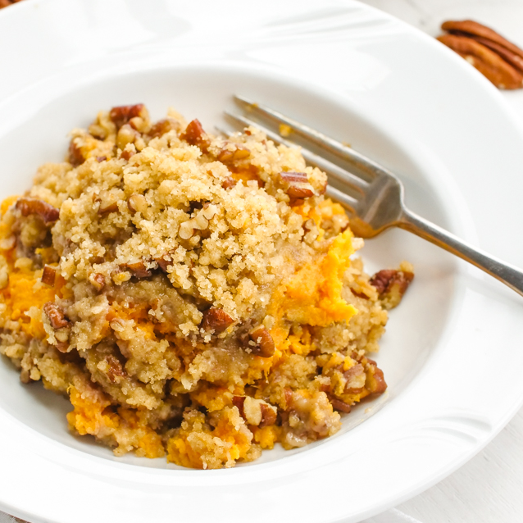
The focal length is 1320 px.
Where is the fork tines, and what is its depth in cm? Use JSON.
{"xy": [314, 151], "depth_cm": 43.1}
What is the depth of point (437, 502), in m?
0.418
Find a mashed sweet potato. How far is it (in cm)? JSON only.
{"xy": [186, 293], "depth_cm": 38.3}
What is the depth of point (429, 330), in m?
0.406
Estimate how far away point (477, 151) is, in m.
0.417
